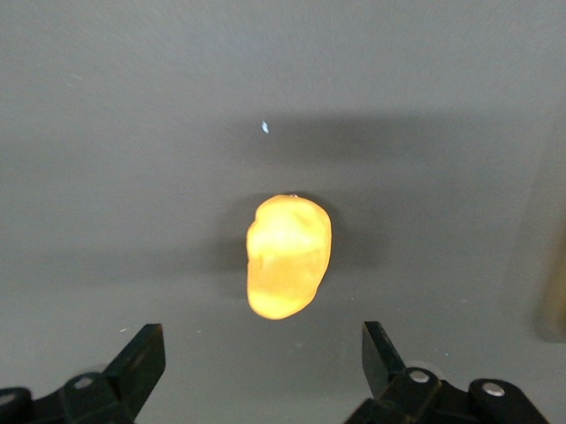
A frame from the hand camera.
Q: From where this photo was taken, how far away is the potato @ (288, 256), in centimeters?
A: 22.0
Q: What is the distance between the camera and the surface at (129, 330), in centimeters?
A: 30.2
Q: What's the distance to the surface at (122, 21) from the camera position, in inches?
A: 8.2
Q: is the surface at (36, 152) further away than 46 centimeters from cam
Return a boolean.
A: false
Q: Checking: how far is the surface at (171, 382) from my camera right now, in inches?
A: 12.9
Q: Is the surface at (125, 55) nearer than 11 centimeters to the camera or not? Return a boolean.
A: false
